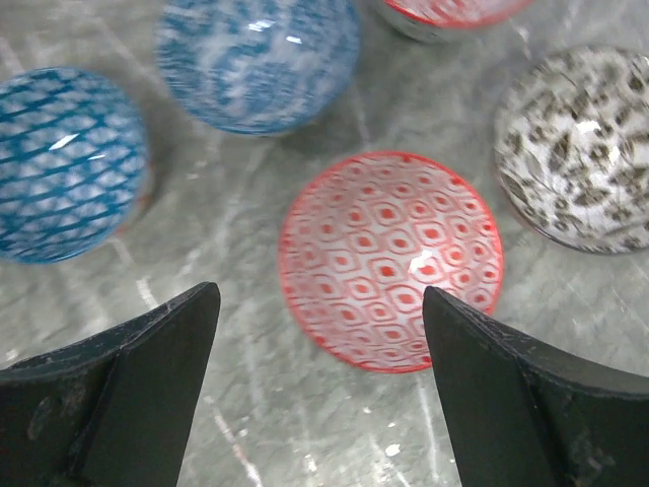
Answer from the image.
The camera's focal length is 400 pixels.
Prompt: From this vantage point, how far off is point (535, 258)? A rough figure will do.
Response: 26cm

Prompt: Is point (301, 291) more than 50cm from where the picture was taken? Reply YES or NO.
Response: NO

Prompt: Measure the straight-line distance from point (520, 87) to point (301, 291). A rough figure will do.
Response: 17cm

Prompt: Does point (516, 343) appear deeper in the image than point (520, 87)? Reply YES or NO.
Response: NO

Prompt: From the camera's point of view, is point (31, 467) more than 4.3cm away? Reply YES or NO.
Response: YES

